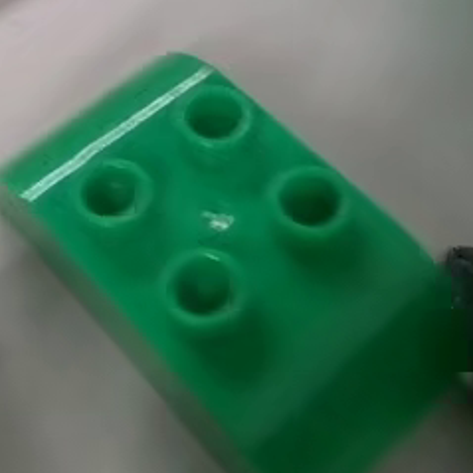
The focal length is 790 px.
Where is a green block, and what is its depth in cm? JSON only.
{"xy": [278, 307], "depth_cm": 8.9}
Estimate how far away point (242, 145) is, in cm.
9.8
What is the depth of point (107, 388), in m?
0.11
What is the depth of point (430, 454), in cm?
9.7
